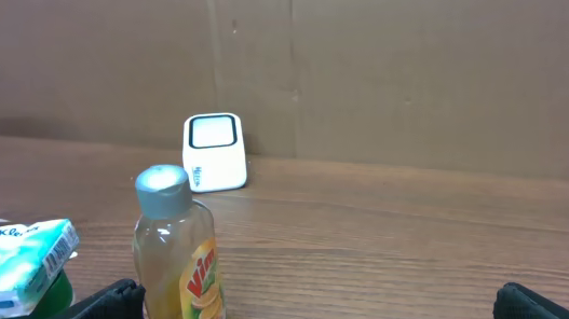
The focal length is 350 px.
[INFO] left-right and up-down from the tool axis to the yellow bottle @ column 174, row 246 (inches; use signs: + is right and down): [-3.9, 2.5]
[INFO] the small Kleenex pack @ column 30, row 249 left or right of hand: left
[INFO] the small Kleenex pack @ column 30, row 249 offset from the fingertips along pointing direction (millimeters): 116
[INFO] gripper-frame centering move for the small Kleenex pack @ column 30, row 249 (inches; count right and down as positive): [-7.9, 2.9]
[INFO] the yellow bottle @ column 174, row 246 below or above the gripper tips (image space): above
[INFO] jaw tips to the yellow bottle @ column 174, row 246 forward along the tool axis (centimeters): 10.9
